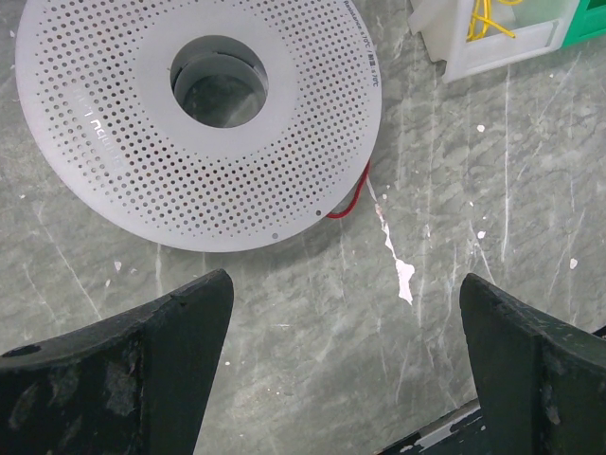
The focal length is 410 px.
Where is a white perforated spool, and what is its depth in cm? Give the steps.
Position in the image: (207, 189)
Edge pixels: (29, 126), (378, 126)
Size in pixels = 378 − 29 = 349 px
Real size ≈ 19.1 cm
Depth = focal length × real size ÷ size in pixels = 410 × 19.1 ÷ 349 = 22.4 cm
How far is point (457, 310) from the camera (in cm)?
35.6
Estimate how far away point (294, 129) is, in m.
0.249
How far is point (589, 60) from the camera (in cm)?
40.5
